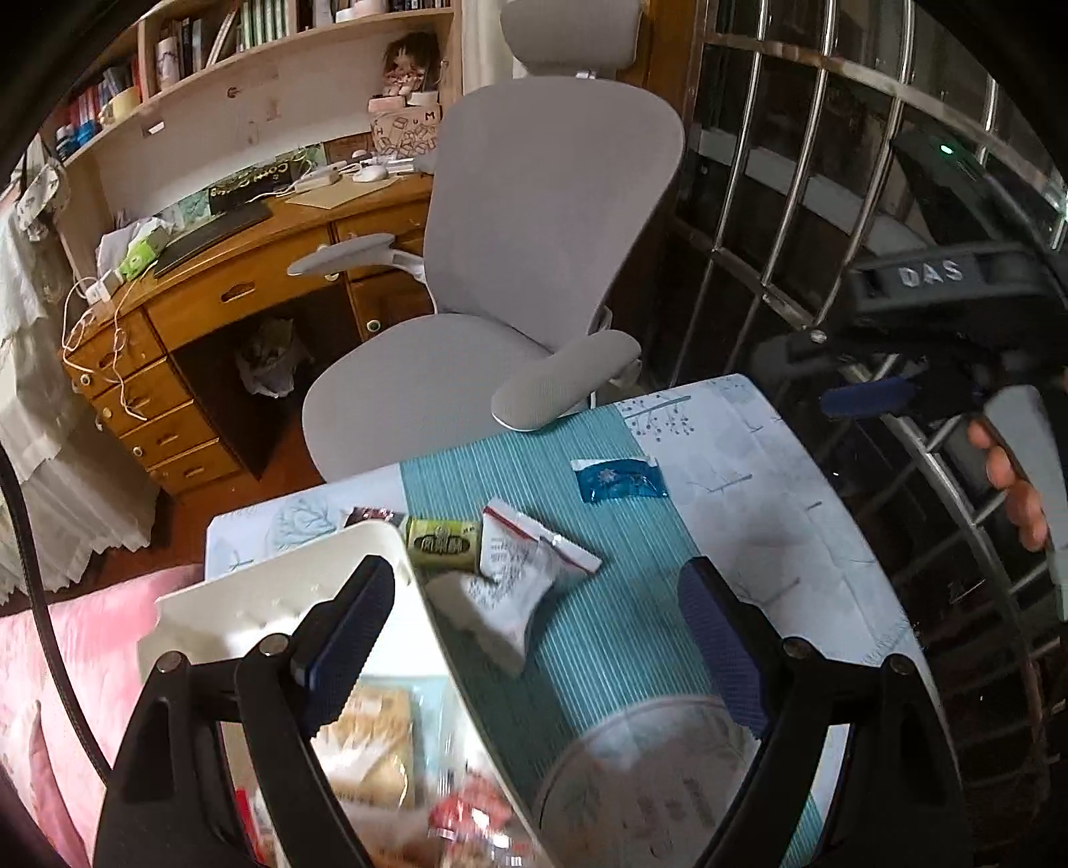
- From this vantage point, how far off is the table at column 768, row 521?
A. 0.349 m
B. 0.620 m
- A. 0.349 m
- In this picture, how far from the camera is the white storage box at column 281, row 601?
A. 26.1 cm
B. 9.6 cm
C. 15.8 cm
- A. 26.1 cm
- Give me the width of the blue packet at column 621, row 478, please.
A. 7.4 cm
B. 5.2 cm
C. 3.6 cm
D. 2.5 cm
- C. 3.6 cm
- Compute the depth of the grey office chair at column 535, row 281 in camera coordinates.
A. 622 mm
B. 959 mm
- A. 622 mm
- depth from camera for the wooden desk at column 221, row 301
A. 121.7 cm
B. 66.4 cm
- B. 66.4 cm
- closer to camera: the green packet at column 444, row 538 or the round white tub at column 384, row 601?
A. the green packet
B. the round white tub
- B. the round white tub
